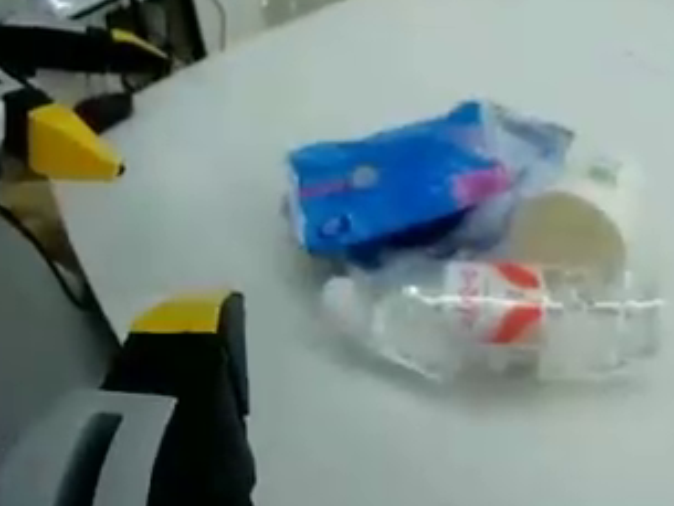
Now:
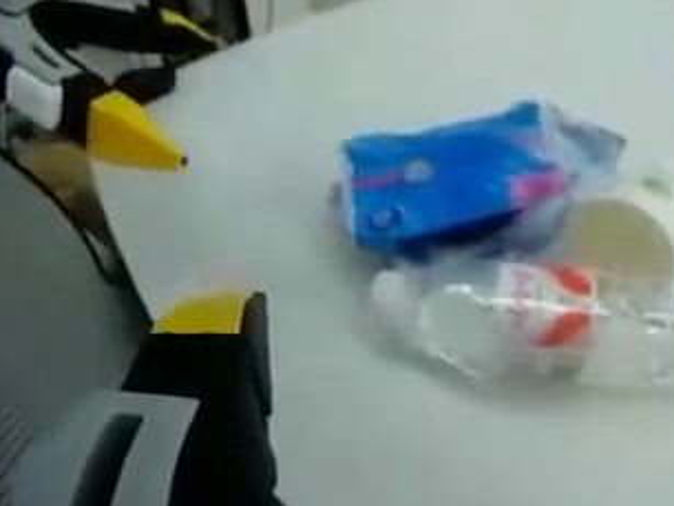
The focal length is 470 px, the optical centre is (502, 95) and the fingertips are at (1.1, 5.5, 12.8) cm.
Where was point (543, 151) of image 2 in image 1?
[485, 148]
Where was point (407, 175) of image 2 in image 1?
[353, 182]
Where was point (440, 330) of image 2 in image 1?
[395, 334]
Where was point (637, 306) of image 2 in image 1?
[588, 297]
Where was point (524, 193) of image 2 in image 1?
[466, 191]
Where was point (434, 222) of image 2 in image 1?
[382, 226]
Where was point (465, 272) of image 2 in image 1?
[415, 275]
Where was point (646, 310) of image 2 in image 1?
[596, 300]
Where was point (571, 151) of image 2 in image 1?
[519, 148]
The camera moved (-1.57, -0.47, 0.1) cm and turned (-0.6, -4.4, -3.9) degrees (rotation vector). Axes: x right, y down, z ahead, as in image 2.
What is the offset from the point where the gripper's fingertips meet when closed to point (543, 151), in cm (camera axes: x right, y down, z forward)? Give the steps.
Same point in image 1: (485, 148)
Lens distortion: small
Without the rotation = (485, 148) rotated by (0.6, 4.4, 3.9) degrees = (518, 143)
Shift in x = 518 - 543 = -25 px
Pixels from centre = 518 - 502 = 16 px
Depth = (focal length * move right - pixels from centre * move ahead) / shift = (470 * (-1.57) - 16 * 0.1) / (-25) = (-737.9 - 1.6) / (-25) = -739.5 / (-25) = 29.6 cm
Right of the camera = (x - centre x) * depth / focal length = (543 - 502) * 29.6 / 470 = 2.6 cm
Down from the camera = (y - centre y) * depth / focal length = (151 - 95) * 29.6 / 470 = 3.5 cm
Offset = (right, down, depth) - fingertips = (2.6, 3.5, 29.6) - (1.1, 5.5, 12.8) = (1.5, -2.0, 16.8) cm
Between the fingers? no
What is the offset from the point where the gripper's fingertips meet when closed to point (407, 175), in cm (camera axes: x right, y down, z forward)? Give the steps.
Same point in image 1: (353, 182)
Lens distortion: too large to triangulate
Depth by eye ≈ 28.7 cm
Right of the camera ≈ -6.0 cm
Down from the camera ≈ 5.0 cm
Offset = (right, down, depth) - fingertips = (-6.0, 5.0, 28.7) - (1.1, 5.5, 12.8) = (-7.1, -0.5, 15.9) cm
Between the fingers? no
